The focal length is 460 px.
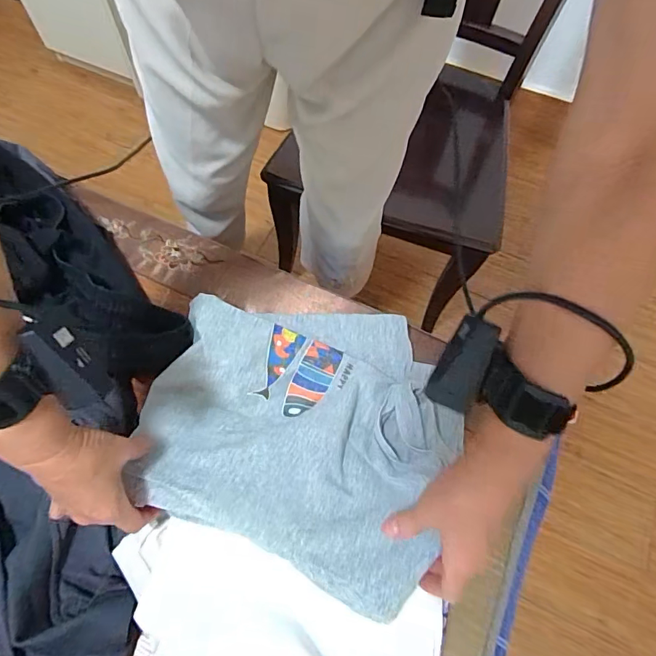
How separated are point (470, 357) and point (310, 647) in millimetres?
302

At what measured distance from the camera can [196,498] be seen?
0.43 metres

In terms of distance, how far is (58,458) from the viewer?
1.149 feet

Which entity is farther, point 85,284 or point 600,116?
point 85,284

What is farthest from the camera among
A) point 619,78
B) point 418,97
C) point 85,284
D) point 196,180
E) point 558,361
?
point 196,180

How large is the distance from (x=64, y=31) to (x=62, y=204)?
3.617ft

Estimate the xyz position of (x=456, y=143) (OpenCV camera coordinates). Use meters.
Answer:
(0.315, -0.457, 1.109)

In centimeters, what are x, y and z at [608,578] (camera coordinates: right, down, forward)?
(58.6, 52.2, 101.5)

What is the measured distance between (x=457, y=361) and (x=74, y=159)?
1315mm

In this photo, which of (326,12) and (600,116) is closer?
(600,116)

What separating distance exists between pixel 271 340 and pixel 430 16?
363 mm

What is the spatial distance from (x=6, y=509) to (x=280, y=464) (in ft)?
0.95

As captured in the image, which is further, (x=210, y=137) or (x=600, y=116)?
(x=210, y=137)

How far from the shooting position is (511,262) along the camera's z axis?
1.22 m

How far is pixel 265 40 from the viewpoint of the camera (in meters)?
0.41

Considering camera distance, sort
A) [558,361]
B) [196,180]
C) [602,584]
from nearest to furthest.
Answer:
1. [558,361]
2. [196,180]
3. [602,584]

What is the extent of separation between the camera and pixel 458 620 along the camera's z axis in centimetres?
48.3

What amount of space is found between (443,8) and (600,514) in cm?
108.2

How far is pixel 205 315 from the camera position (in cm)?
51.7

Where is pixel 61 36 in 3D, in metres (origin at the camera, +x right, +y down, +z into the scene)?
(-0.810, -0.886, 1.302)

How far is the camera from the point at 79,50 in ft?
4.41

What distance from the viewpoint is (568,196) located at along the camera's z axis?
29.8 centimetres

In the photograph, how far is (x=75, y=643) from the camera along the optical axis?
1.408 ft
